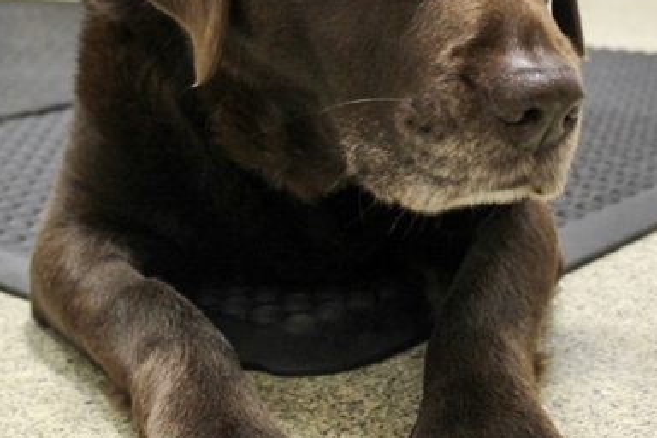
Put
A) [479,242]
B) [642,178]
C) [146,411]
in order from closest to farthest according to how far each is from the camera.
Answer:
[146,411], [479,242], [642,178]

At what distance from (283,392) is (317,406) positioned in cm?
4

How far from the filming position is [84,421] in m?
1.05

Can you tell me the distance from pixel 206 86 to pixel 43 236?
22 centimetres

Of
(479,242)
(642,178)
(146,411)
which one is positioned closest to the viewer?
(146,411)

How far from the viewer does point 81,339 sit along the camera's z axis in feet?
3.60

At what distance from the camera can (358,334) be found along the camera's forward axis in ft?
3.80

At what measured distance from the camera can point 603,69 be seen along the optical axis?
2342 millimetres

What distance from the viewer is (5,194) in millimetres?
1662

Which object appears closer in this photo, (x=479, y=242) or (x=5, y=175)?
(x=479, y=242)

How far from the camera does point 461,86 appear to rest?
0.93m

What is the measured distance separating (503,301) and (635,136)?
2.91 feet

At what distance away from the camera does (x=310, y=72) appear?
3.50ft

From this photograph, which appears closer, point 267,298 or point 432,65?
point 432,65

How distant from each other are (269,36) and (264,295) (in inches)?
11.5

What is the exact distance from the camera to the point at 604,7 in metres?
3.15

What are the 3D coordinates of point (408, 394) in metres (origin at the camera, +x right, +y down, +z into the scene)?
(0.07, 0.15, 1.08)

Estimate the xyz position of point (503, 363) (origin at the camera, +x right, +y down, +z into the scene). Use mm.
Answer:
(135, 111, 963)

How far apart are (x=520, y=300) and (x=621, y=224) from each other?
46 centimetres

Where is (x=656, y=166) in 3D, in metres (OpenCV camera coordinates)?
(0.45, -0.07, 1.72)

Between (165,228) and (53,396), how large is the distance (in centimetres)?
19

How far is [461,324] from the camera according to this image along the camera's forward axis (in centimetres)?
102

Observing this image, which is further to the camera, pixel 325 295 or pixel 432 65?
pixel 325 295
